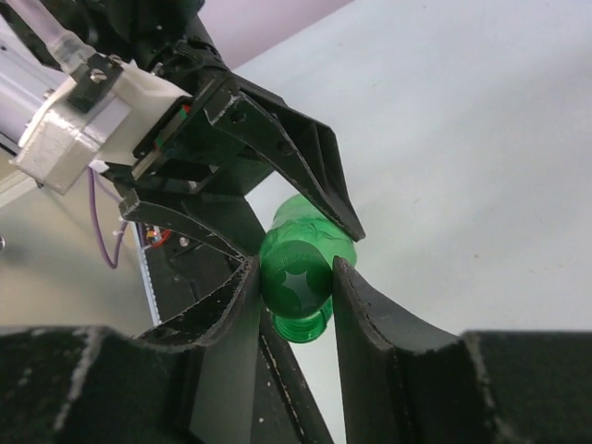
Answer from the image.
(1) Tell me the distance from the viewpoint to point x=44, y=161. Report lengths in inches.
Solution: About 6 inches
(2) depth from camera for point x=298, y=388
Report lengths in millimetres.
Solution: About 415 millimetres
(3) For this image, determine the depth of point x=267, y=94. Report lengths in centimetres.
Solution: About 20 centimetres
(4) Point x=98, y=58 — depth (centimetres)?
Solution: About 15 centimetres
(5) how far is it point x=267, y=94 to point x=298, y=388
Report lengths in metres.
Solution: About 0.34 metres
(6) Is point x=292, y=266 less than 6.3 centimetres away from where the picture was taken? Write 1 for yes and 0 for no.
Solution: 0
